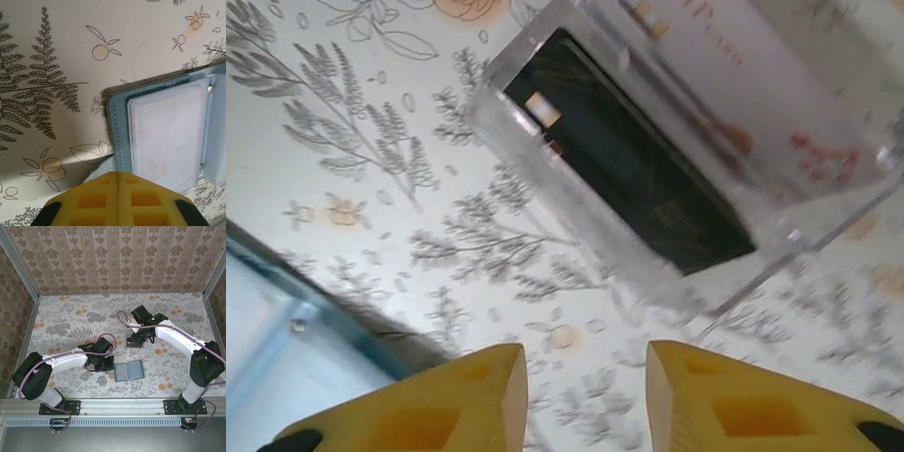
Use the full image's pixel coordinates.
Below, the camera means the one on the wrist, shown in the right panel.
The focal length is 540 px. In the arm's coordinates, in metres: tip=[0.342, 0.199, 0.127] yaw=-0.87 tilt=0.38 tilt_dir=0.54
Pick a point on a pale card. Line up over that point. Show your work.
Pale card: pixel (756, 80)
Where the gripper would land: (565, 236)
Error right in the image ~ 0.053 m
Error up in the image ~ 0.053 m
Image right, in the arm's axes = (cos(yaw), sin(yaw)) = (cos(-0.87), sin(-0.87)) = (0.645, -0.764)
Image up, in the arm's axes = (-sin(yaw), cos(yaw)) = (0.764, 0.645)
Move = error right * image right + error up * image up = 0.053 * (0.645, -0.764) + 0.053 * (0.764, 0.645) = (0.075, -0.006) m
Target = tip + move = (0.342, 0.199) + (0.075, -0.006) = (0.417, 0.193) m
Distance to move = sqrt(0.075**2 + (-0.006)**2) = 0.075 m
Lined up already (within 0.02 m)? 0.075 >= 0.02, so no
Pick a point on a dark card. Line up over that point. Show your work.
Dark card: pixel (631, 162)
Where the gripper would land: (565, 236)
Error right in the image ~ 0.020 m
Error up in the image ~ 0.029 m
Image right, in the arm's axes = (cos(yaw), sin(yaw)) = (cos(-0.87), sin(-0.87)) = (0.645, -0.764)
Image up, in the arm's axes = (-sin(yaw), cos(yaw)) = (0.764, 0.645)
Move = error right * image right + error up * image up = 0.020 * (0.645, -0.764) + 0.029 * (0.764, 0.645) = (0.035, 0.003) m
Target = tip + move = (0.342, 0.199) + (0.035, 0.003) = (0.377, 0.202) m
Distance to move = sqrt(0.035**2 + 0.003**2) = 0.035 m
Lined up already (within 0.02 m)? 0.035 >= 0.02, so no
